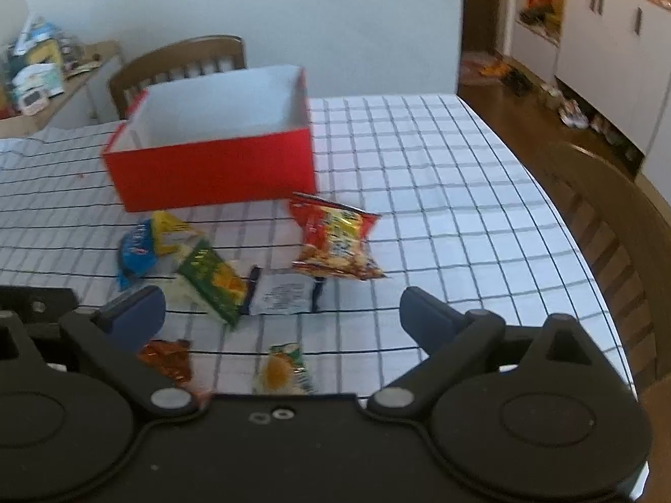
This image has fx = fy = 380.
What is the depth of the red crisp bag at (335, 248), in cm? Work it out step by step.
Actual size ≈ 7.7 cm
Edges: (333, 276), (339, 204)
Size in pixels = √((339 − 333)² + (276 − 204)²) = 72 px
Depth = focal length × actual size / size in pixels = 380 × 7.7 / 72 = 40.6 cm
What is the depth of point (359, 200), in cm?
49.5
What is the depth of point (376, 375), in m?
0.313
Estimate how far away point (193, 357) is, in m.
0.346
